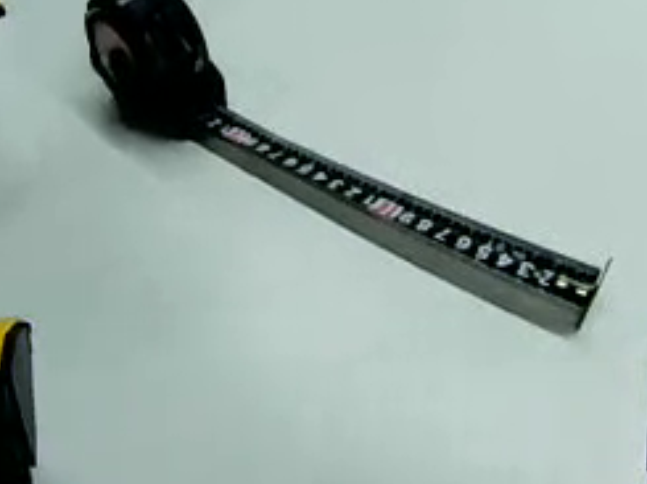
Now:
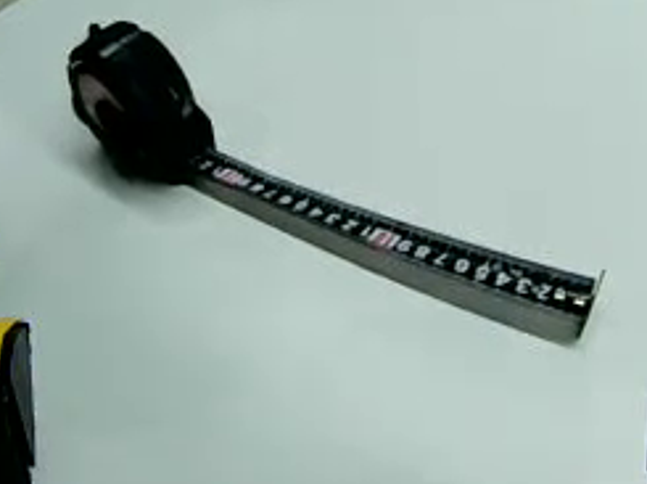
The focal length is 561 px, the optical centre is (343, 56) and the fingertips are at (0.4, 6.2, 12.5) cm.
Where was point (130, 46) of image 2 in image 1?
out of view
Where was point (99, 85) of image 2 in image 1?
[113, 34]
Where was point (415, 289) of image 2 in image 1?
[416, 265]
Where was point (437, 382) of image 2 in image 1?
[427, 362]
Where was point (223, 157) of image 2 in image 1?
[232, 115]
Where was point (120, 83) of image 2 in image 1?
[134, 32]
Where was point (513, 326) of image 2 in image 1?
[512, 312]
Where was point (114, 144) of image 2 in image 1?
[124, 94]
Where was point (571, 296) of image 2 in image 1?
[573, 285]
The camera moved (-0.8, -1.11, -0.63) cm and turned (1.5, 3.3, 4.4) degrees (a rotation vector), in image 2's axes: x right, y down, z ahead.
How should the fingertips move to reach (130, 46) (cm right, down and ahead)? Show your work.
Match in image 1: out of view, so can't triangulate
Estimated depth ≈ 29.5 cm
Right of the camera ≈ -11.8 cm
Down from the camera ≈ -0.6 cm
From the fingertips = (right, down, depth) − fingertips = (-11.8, -0.6, 29.5) − (0.4, 6.2, 12.5) = (-12.2, -6.8, 17.0) cm
Between the fingers? no
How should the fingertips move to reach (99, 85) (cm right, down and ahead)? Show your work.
Match in image 1: (113, 34)
Lens distortion: too large to triangulate
Estimated depth ≈ 30.3 cm
Right of the camera ≈ -14.1 cm
Down from the camera ≈ 1.7 cm
From the fingertips = (right, down, depth) − fingertips = (-14.1, 1.7, 30.3) − (0.4, 6.2, 12.5) = (-14.5, -4.5, 17.8) cm
Between the fingers? no
